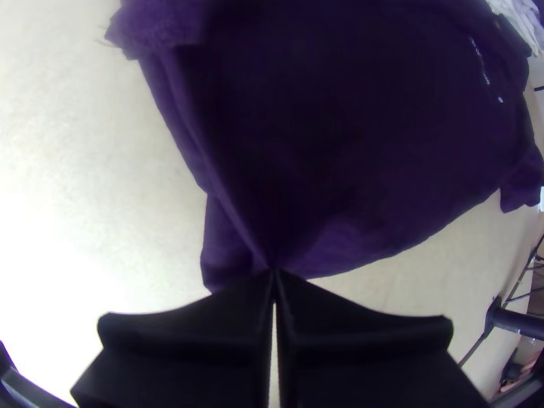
| distance the t-shirt seen at <368, 143> to point <359, 70> | 6.1 cm |
| point <162, 247> camera depth | 13.0 cm |
| point <153, 41> ↔ point <143, 294> distance | 14.3 cm |
| the t-shirt seen at <368, 143> z distance from camera | 17.1 cm |
| point <162, 247> ↔ point <89, 298> distance | 5.7 cm |
| point <351, 191> minus point <153, 41> depth | 4.7 cm |
| sensor-to-point <143, 294> distance | 12.5 cm |
| measured depth of point <359, 70> | 17.4 cm |
